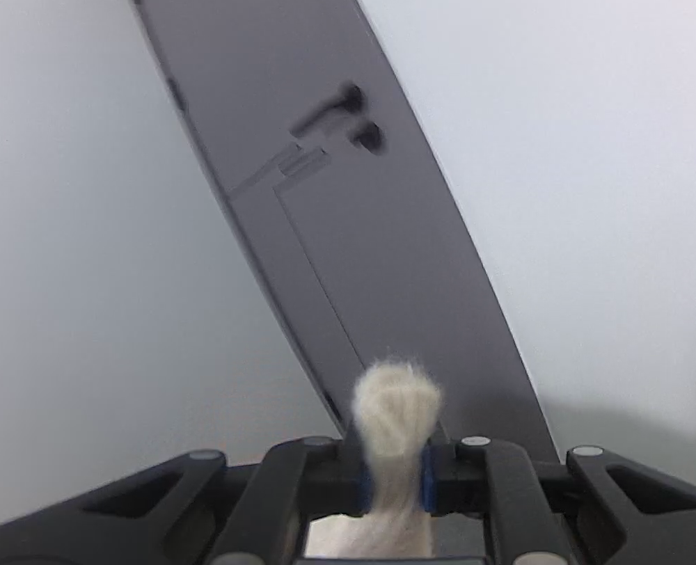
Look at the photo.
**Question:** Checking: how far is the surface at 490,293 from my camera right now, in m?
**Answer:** 0.781

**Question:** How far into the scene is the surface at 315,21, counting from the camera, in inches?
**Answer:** 31.8

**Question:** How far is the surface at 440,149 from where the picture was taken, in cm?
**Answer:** 71.5

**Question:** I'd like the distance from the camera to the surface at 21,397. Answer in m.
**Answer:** 1.269

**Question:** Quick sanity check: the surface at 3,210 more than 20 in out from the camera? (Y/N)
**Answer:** Y

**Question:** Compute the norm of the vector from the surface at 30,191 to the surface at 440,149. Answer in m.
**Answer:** 1.249

